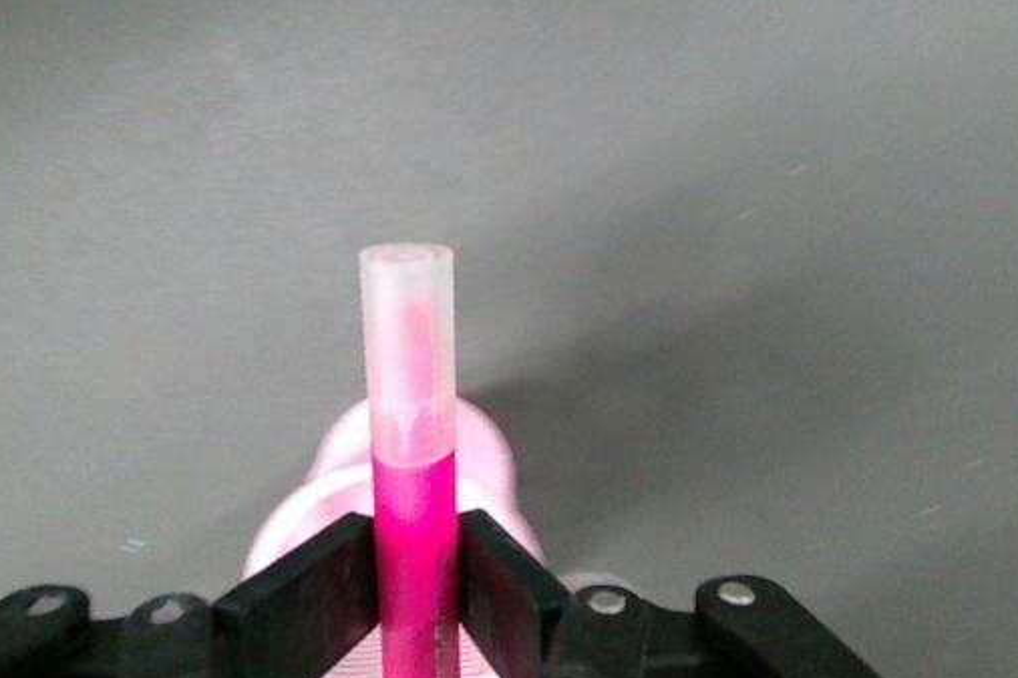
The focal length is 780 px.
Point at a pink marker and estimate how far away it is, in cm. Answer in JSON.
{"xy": [407, 278], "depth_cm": 12.6}
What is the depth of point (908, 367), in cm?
32.5
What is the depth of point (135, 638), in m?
0.104
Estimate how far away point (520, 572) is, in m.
0.124
